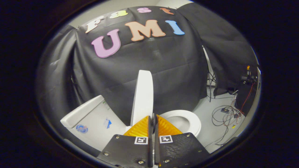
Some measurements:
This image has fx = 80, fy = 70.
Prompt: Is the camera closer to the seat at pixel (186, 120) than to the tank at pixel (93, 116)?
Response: No.

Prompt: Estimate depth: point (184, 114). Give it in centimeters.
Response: 40.8 cm.

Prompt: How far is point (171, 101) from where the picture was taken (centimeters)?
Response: 75.3 cm.

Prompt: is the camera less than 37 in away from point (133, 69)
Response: Yes.

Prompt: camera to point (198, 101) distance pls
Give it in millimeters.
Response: 868 mm.

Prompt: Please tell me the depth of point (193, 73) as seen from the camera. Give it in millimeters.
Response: 729 mm.

